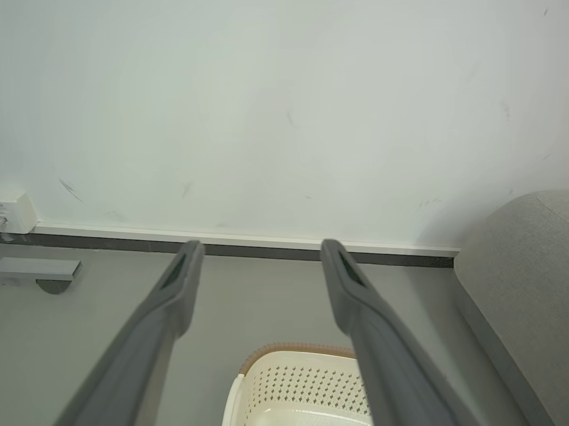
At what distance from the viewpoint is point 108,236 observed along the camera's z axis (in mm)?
687

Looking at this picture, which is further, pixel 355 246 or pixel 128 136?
pixel 355 246

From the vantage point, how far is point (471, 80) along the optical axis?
58.1 cm

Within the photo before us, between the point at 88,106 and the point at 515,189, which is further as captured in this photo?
the point at 515,189

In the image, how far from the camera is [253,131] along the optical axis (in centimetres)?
59.2

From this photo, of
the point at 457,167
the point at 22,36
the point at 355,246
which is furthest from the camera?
the point at 355,246

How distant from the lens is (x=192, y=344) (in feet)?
1.819

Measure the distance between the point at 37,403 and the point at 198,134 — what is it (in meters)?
0.564

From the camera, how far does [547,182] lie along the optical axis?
29.00 inches

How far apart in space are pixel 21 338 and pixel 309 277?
64.2 cm

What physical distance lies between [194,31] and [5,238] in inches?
27.34

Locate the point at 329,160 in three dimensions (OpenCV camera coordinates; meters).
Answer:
(0.096, -0.115, 0.648)

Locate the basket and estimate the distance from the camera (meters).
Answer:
[302, 384], 0.469 meters

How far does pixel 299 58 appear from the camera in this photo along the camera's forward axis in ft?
1.731

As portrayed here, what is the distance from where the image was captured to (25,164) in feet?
1.882

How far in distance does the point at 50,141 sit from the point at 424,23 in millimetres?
743

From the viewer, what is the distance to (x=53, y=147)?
1.841ft

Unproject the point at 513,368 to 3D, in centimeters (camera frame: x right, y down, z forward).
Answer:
(41.2, 28.2, 53.4)
